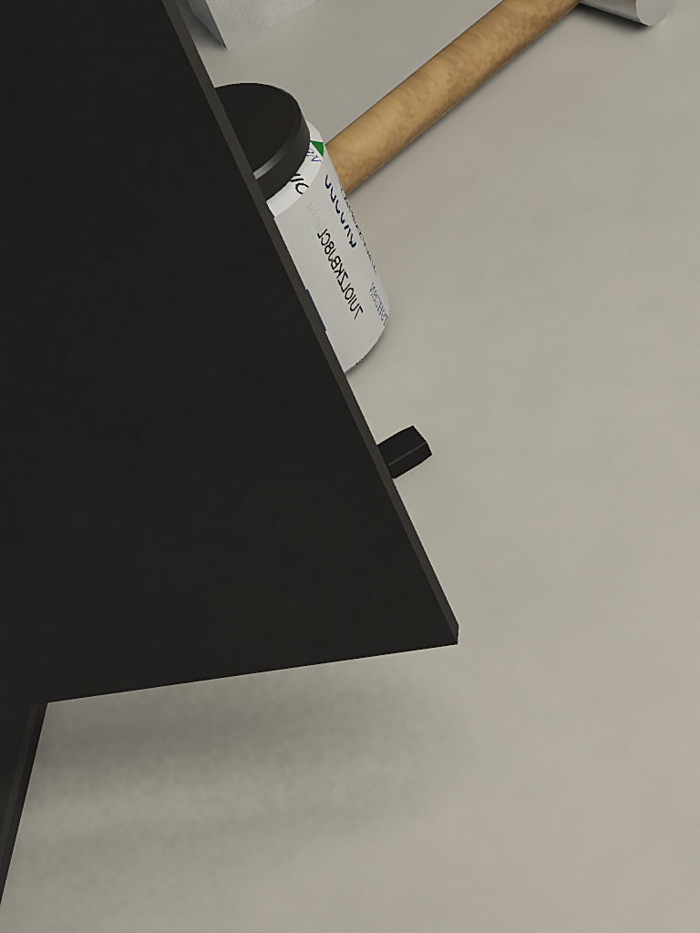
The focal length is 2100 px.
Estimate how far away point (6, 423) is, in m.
0.633
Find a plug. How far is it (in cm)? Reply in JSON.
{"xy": [404, 451], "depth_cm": 85.7}
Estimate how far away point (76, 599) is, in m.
0.691
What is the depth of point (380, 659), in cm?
79.5
